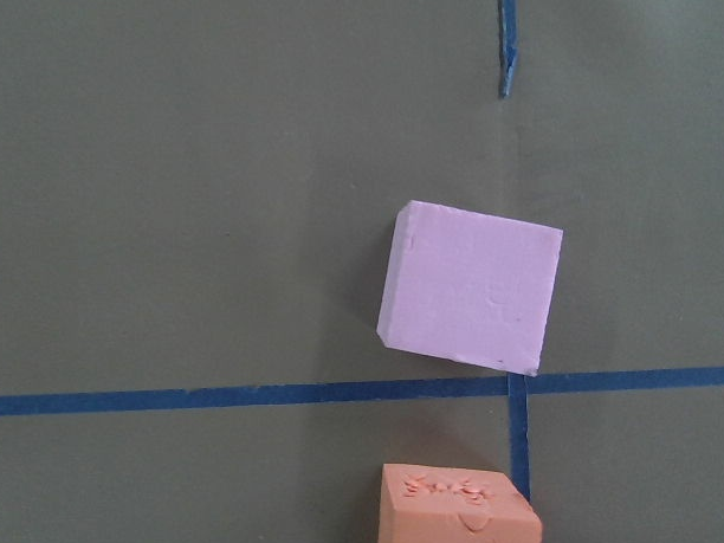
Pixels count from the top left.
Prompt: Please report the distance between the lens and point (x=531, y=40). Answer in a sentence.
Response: The z-distance from the camera to point (x=531, y=40) is 0.279 m.

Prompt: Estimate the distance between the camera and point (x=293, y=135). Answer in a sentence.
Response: Point (x=293, y=135) appears at a camera distance of 0.275 m.

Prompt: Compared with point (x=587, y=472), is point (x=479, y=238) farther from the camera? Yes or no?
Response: No.

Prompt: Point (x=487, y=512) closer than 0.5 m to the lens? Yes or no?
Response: Yes.

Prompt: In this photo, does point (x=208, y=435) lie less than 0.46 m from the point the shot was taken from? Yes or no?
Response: Yes.

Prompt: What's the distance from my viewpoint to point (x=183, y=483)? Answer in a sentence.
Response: The camera's distance to point (x=183, y=483) comes out to 0.272 m.

